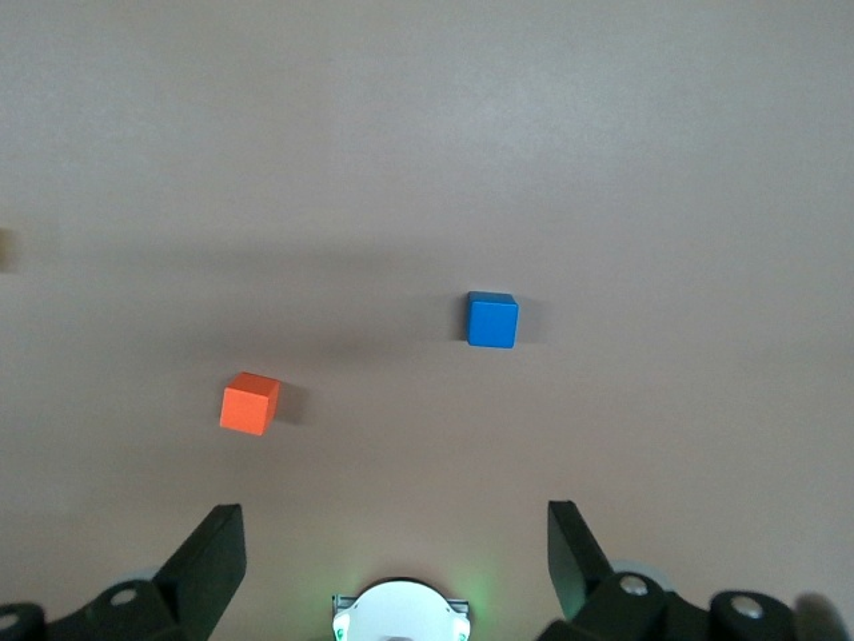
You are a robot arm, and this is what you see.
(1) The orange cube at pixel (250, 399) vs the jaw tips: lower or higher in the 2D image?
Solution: Higher
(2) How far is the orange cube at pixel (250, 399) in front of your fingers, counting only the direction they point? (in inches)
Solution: 15.9 in
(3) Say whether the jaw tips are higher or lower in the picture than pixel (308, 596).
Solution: Higher
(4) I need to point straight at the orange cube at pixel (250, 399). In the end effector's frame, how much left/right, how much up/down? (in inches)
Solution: 7.3 in to the left / 2.9 in down
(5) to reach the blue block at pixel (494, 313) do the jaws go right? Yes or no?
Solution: Yes
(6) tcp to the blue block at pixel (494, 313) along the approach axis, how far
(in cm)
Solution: 38.1 cm
